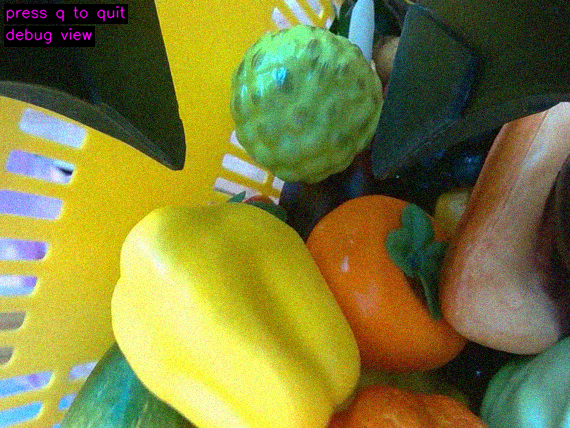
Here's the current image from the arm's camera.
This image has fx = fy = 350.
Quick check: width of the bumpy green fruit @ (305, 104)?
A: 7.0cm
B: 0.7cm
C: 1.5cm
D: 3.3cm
A
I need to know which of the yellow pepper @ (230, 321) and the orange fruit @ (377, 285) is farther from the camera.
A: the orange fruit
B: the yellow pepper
A
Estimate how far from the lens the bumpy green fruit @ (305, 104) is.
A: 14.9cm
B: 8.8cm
A
